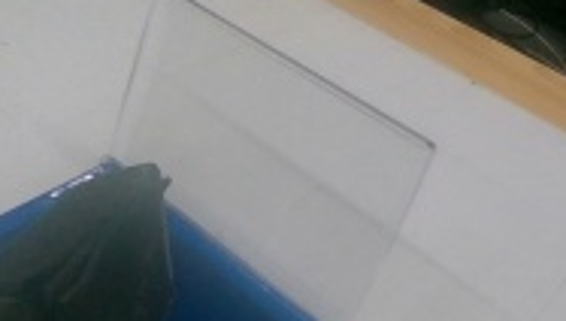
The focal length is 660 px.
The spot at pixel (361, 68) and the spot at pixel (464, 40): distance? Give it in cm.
Roughly 12.3 cm.
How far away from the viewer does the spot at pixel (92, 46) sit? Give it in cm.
Roughly 40.9 cm.
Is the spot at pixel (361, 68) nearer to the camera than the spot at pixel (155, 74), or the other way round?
The spot at pixel (155, 74).
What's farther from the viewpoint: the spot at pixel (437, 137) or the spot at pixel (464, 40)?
The spot at pixel (464, 40).
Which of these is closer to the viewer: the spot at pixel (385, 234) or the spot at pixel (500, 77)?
The spot at pixel (385, 234).
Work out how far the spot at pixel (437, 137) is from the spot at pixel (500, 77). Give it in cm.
Roughly 12.3 cm.
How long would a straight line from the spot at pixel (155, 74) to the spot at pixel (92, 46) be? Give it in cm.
Roughly 13.7 cm.
